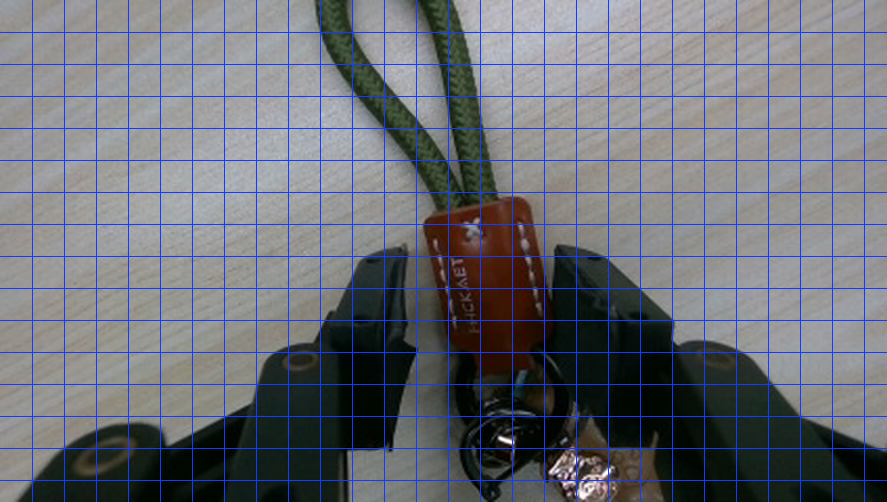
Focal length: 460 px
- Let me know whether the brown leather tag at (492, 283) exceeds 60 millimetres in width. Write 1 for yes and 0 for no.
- 0
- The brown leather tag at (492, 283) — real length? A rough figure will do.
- Approx. 35 millimetres
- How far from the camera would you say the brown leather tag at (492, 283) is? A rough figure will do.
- Approx. 98 millimetres
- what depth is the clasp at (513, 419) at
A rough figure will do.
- Approx. 93 millimetres
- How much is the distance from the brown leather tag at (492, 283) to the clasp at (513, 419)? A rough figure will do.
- Approx. 28 millimetres
